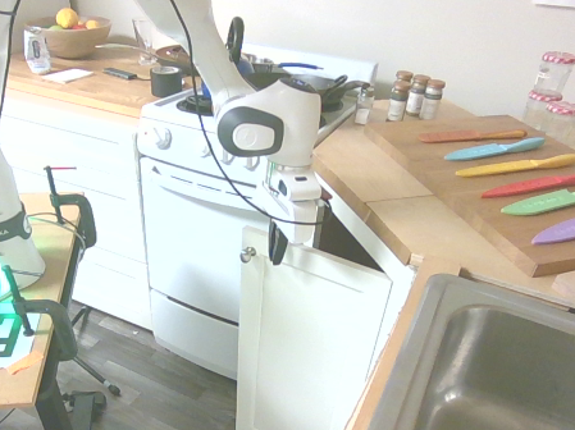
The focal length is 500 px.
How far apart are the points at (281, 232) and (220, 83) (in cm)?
28.8
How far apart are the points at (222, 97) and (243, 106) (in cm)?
9.3
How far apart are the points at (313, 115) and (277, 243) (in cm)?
25.7
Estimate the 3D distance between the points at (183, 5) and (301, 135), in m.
0.27
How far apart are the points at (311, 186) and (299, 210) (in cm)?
4.7
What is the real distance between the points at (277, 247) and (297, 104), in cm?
28.3
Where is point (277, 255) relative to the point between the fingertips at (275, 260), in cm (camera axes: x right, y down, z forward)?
0.1, -0.9, -2.0
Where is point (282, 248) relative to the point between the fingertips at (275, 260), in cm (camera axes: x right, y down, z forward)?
1.1, -2.1, -2.9
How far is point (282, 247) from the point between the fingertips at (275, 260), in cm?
4.1
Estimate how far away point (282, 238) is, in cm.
98.1
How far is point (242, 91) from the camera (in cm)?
86.9
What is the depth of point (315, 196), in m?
0.87
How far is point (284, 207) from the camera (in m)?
0.92
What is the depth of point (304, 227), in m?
0.88
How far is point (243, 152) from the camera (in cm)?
83.6
